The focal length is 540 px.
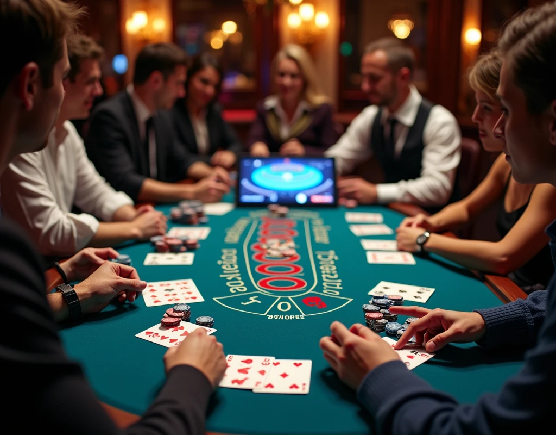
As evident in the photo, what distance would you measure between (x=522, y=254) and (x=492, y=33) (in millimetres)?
5336

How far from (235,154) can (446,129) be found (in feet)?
6.03

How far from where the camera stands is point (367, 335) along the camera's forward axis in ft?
4.14

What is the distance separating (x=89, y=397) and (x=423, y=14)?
25.6 ft

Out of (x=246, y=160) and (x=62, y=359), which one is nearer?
(x=62, y=359)

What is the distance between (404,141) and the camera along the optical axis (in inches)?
144

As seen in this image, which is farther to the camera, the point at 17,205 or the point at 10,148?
the point at 17,205

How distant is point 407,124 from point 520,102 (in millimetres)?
2570

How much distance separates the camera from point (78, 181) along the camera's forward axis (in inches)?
112

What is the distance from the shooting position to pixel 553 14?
106cm

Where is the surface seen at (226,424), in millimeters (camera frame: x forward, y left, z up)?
(1089, 103, -415)

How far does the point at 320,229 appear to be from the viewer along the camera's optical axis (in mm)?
2693

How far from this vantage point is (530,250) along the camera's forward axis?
2006mm

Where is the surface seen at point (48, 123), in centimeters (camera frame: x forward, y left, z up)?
(114, 48, 20)

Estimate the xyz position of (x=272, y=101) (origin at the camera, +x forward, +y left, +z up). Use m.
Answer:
(4.92, 0.05, 1.04)

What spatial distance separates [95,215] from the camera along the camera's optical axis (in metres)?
2.90

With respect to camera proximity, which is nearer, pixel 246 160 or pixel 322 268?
pixel 322 268

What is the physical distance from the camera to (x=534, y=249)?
2010 millimetres

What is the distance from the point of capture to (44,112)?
111cm

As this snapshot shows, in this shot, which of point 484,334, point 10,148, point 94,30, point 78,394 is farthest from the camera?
point 94,30

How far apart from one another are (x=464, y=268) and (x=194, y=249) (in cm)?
111

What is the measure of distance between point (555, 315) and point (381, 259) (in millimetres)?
1303

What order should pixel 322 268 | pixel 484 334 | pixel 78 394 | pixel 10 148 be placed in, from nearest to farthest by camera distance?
pixel 78 394 < pixel 10 148 < pixel 484 334 < pixel 322 268
